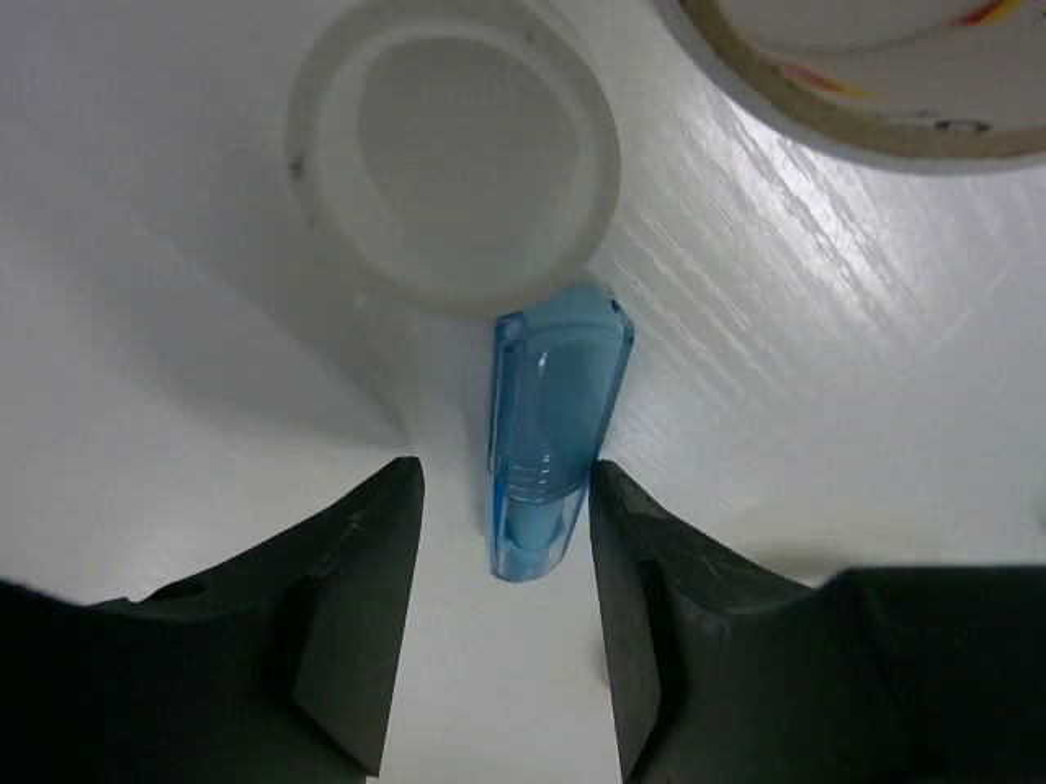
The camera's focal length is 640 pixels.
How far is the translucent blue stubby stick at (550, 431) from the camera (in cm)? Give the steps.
Actual size ~ 2.5 cm
Edge pixels: (488, 428), (604, 435)
Size in pixels = sqrt((604 - 488)**2 + (435 - 428)**2) = 116 px
Depth = focal length * actual size / size in pixels = 640 * 2.5 / 116 = 13.8 cm
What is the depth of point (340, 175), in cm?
10.6
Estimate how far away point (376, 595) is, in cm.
10.7
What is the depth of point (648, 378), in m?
0.138
